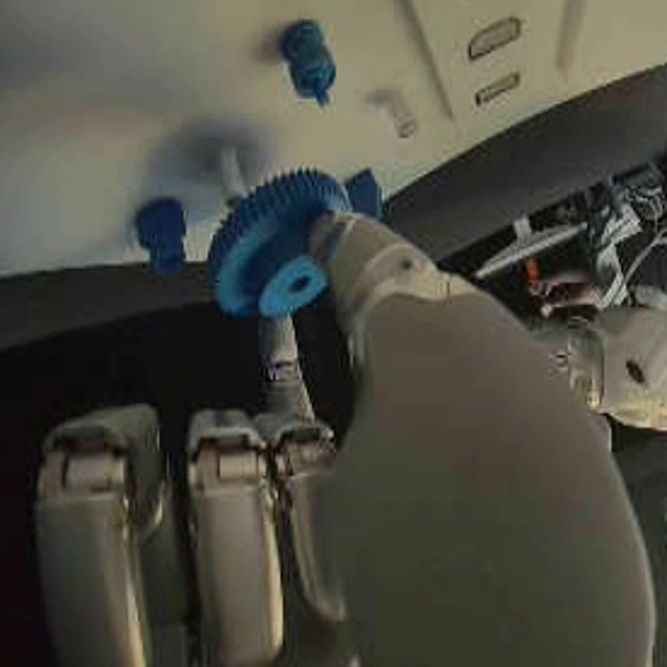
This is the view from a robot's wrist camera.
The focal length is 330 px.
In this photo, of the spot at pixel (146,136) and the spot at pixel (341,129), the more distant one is the spot at pixel (341,129).
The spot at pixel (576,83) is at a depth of 142 mm.
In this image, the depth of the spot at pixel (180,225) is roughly 133 mm.
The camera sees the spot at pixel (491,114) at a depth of 164 mm.
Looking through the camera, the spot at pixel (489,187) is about 305 mm away.
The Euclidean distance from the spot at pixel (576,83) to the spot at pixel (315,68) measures 171 mm.
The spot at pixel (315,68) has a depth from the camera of 83 mm.
